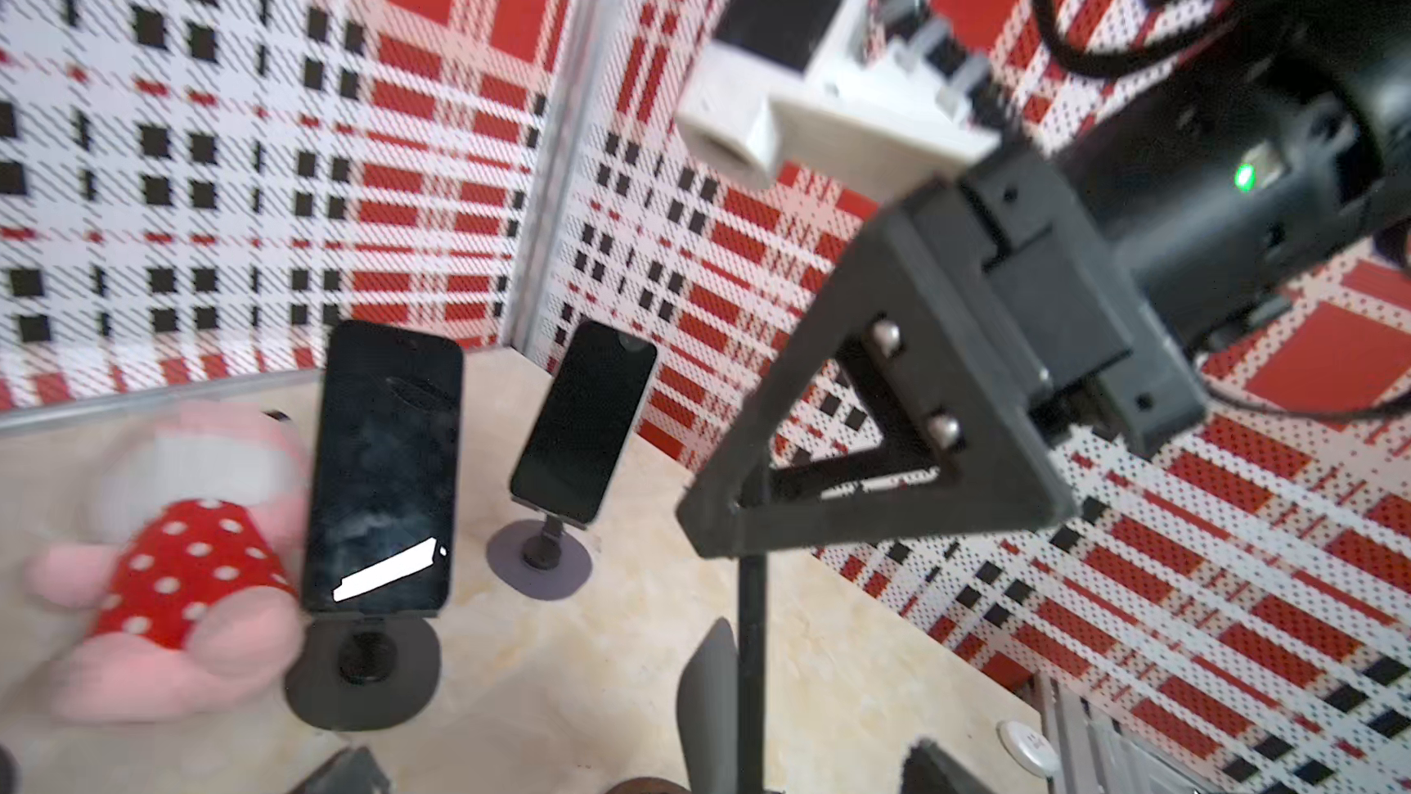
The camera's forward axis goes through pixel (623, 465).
so where's the pink plush toy relative to the camera? x, y, z please, in centimetres, axes x right, y up, z backward. (-23.1, -2.0, -28.9)
in camera coordinates (x right, y up, z backward), what is the position of the phone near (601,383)? use centimetres. (-2.7, 5.8, -42.1)
